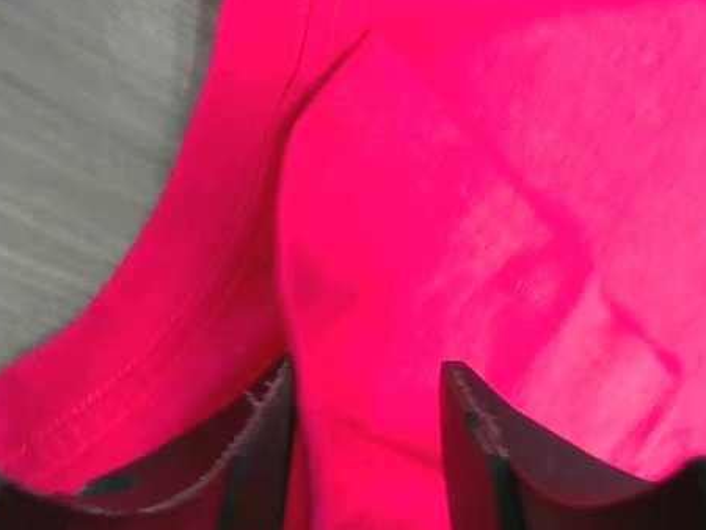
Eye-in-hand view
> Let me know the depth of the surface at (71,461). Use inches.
Maybe 6.1 in.
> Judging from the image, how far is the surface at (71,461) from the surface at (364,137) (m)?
The distance is about 0.113 m.
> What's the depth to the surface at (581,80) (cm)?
Estimated at 19.3 cm.
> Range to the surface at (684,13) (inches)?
Somewhere near 8.0 in.
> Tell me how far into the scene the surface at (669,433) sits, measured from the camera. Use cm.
About 24.4 cm.
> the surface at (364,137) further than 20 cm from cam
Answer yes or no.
No.
